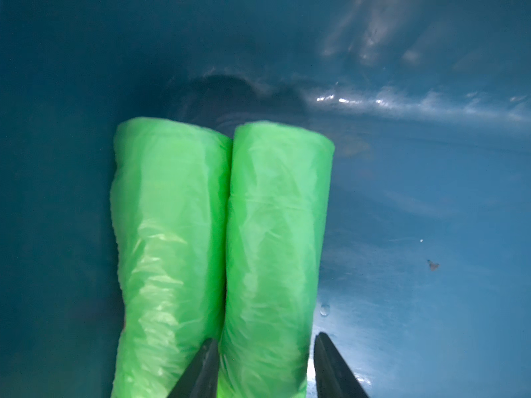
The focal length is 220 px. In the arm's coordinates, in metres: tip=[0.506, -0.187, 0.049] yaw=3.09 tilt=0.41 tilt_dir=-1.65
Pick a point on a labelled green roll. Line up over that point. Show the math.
Labelled green roll: at (282, 156)
Where the gripper would land: (262, 339)
Offset right in the picture ≈ 0.007 m
Offset up in the picture ≈ 0.069 m
Picture right, in the arm's axes = (cos(yaw), sin(yaw)) = (cos(3.09), sin(3.09)) = (-0.999, 0.052)
Picture up, in the arm's axes = (-sin(yaw), cos(yaw)) = (-0.052, -0.999)
Move = offset right · picture right + offset up · picture up = 0.007 · (-0.999, 0.052) + 0.069 · (-0.052, -0.999) = (-0.011, -0.069) m
Goal = tip + move = (0.506, -0.187) + (-0.011, -0.069) = (0.495, -0.256) m
Length of the move = √((-0.011)² + (-0.069)²) = 0.070 m
Lined up before moving (within 0.02 m)? 0.070 ≥ 0.02, so no
